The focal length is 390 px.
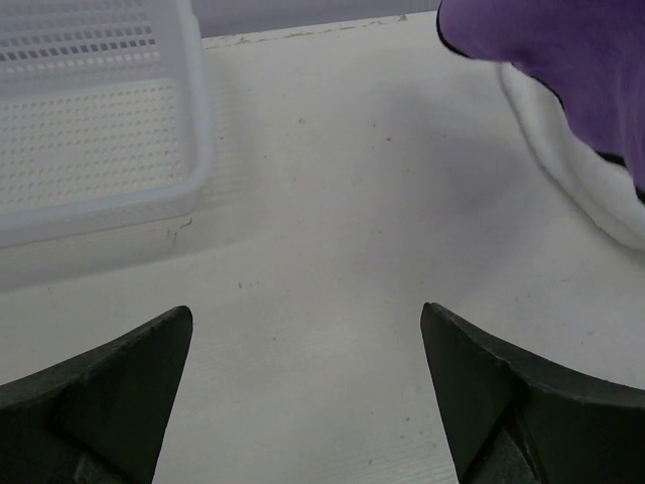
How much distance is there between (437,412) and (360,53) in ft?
1.472

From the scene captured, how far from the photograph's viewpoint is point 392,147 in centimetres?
47.4

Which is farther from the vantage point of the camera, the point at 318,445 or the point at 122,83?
the point at 122,83

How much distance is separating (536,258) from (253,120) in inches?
14.31

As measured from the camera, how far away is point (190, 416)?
347 millimetres

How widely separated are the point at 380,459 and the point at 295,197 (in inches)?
10.74

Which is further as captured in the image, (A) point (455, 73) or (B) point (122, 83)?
(A) point (455, 73)

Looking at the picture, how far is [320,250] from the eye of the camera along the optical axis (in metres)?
0.417

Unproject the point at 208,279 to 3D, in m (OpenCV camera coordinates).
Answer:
(-0.122, 0.035, 0.395)

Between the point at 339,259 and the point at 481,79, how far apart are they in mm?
329

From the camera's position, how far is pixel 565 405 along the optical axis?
0.063m

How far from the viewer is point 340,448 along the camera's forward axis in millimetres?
347

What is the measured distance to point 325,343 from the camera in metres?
0.381

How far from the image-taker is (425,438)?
0.355m

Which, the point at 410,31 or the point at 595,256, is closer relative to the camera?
the point at 595,256

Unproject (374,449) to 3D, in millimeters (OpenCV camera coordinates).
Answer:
(40, 182, 349)

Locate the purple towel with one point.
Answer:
(574, 61)

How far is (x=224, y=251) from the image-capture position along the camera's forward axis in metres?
0.407
